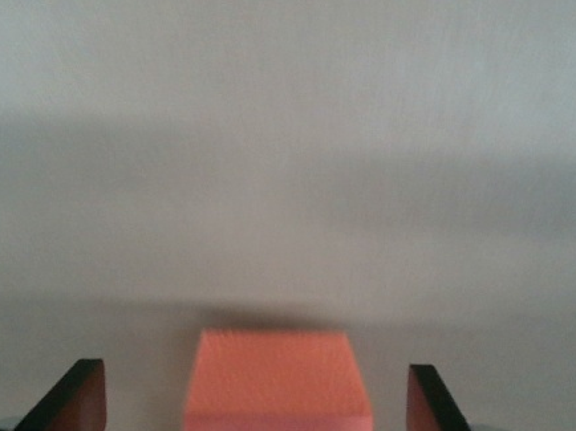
What lateral and vertical jog brings the TCP onto the line toward the orange block at column 279, row 415? Use millimetres.
right by 7, down by 2
What's the camera depth reading for the orange block at column 279, row 415? Use millimetres. Number only.
152
